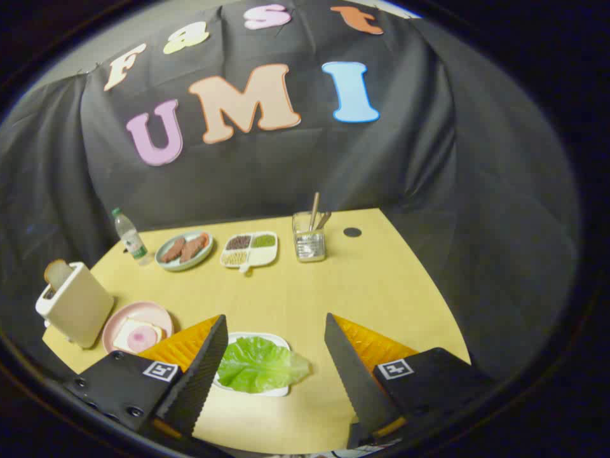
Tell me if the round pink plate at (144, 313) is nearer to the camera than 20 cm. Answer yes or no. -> No
